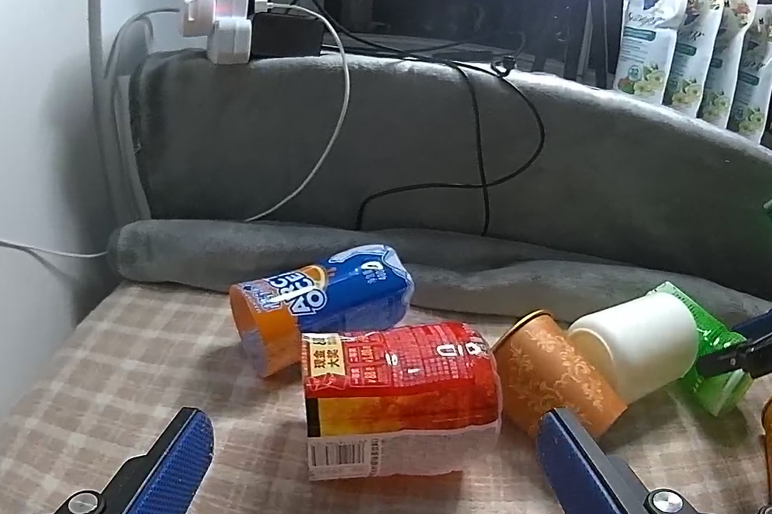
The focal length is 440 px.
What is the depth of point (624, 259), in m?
0.377
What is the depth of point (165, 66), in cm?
32.9
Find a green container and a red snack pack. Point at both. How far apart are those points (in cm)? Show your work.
Green container: pixel (716, 394), depth ≈ 25.0 cm
Red snack pack: pixel (409, 400), depth ≈ 19.4 cm
Gap across the image ≈ 24.5 cm
Depth gap = 25.0 - 19.4 = 5.6 cm
Straight-line distance = √(gap across the image² + depth gap²) = √(24.5² + 5.6²) = 25.1 cm
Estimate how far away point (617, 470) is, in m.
0.078
